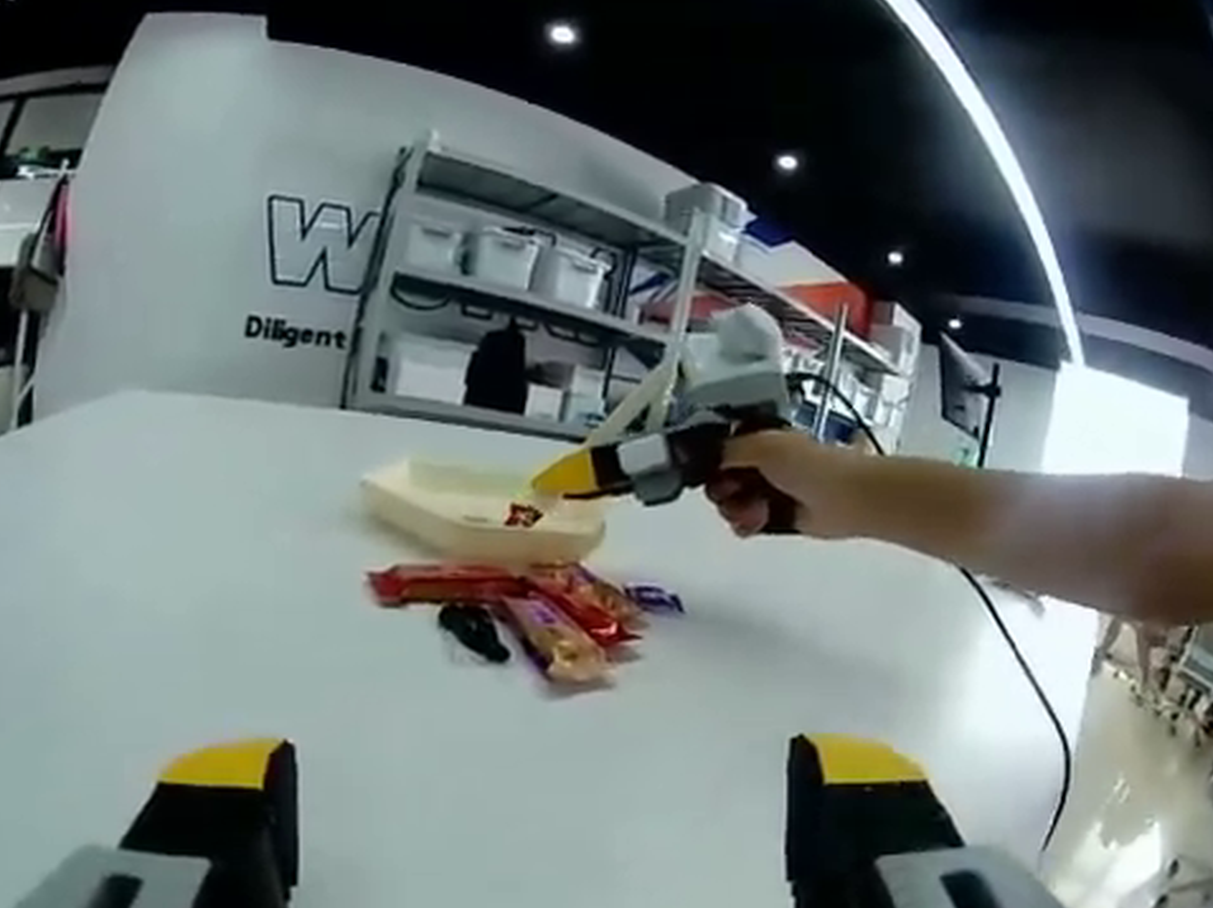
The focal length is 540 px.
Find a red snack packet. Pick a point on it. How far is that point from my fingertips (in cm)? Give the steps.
Where the fingertips would meet: pixel (526, 717), depth ≈ 12.4 cm
Red snack packet: pixel (407, 584), depth ≈ 28.9 cm
Ahead = object depth - fingertip depth = 28.9 - 12.4 = 16.5 cm
Right of the fingertips ≈ -6.9 cm
Down from the fingertips ≈ -1.0 cm
Distance = sqrt(ahead^2 + right^2 + down^2) = sqrt(16.5^2 + (-6.9)^2 + (-1.0)^2) = 17.9 cm
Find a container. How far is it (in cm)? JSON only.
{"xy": [503, 257], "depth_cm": 213.2}
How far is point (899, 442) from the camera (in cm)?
428.9
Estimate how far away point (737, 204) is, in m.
2.590
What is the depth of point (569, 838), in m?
0.149
